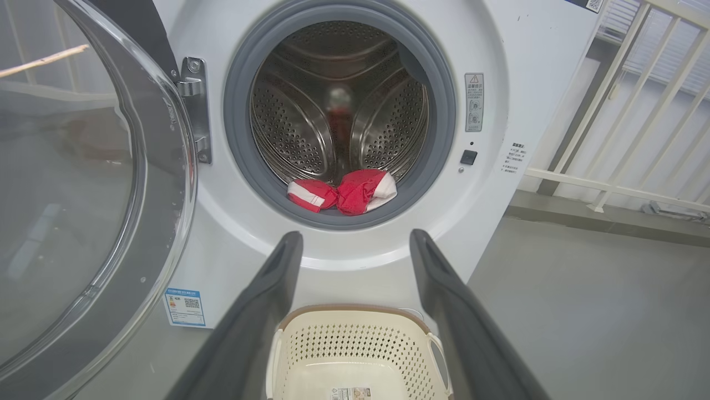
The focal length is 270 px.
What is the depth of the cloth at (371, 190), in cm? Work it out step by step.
True span ≈ 10.7 cm
Edge pixels: (338, 195), (395, 187)
Span in pixels = √((395 - 338)² + (195 - 187)²) = 58 px
Distance = focal length · true span / span in pixels = 270 · 10.7 / 58 = 49.8 cm
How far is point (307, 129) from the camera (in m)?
0.758
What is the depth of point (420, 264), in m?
0.091
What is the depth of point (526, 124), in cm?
39.6
